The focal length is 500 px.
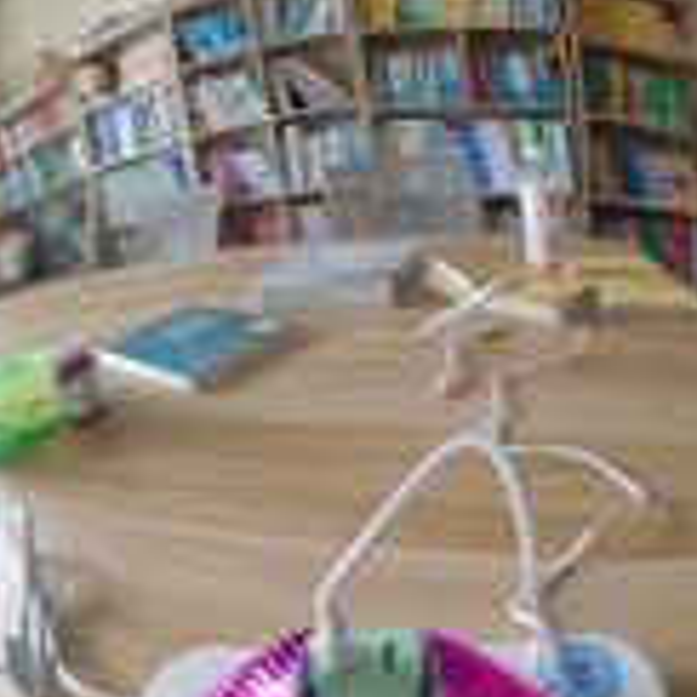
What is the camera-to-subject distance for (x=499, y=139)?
1.81 metres

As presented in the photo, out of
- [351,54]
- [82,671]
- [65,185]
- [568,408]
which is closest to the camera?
[82,671]

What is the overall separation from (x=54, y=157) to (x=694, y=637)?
3.34m

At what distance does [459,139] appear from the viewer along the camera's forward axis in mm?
1886

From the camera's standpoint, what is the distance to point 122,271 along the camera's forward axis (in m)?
1.37

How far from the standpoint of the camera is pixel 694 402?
0.40m

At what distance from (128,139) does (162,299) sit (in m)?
1.83

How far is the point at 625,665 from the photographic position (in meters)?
0.16

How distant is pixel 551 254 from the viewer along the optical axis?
0.70m

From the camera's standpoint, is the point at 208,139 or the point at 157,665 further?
the point at 208,139

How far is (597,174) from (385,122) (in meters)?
0.88

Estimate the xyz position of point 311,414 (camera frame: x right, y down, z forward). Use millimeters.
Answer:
(-35, 60, 463)

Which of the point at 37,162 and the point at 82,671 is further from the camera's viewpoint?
the point at 37,162

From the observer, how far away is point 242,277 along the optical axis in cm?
99.8

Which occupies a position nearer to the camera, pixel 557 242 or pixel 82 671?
pixel 82 671

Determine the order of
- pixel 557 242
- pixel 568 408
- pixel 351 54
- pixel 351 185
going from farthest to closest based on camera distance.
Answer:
1. pixel 351 54
2. pixel 351 185
3. pixel 557 242
4. pixel 568 408

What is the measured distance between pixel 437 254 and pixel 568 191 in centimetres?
116.5

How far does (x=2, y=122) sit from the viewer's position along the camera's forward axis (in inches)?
95.24

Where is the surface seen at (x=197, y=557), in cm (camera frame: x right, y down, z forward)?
(-10.5, 13.8, 30.9)

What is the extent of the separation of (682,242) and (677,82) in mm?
736

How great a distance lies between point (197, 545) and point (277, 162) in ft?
6.68

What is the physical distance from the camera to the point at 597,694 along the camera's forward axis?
155 mm

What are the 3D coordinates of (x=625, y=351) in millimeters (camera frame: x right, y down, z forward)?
(316, -10, 513)
